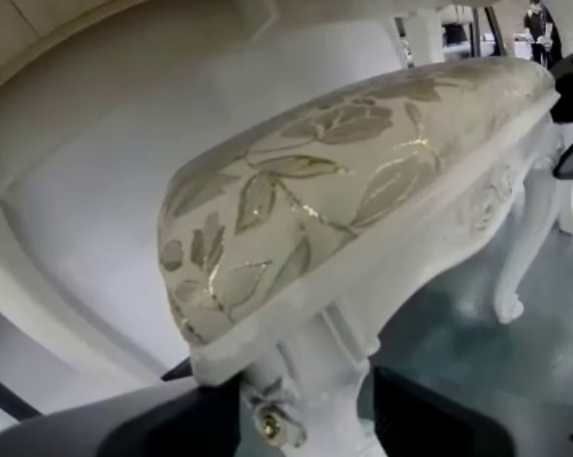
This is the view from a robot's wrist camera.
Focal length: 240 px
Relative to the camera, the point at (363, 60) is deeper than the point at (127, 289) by 0.142 m.
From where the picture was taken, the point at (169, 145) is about 0.368 m away.
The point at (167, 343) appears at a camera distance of 0.419 m.
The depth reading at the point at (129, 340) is 0.372 m.
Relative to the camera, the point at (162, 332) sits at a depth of 0.412 m.
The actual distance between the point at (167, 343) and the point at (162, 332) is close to 0.028 m.
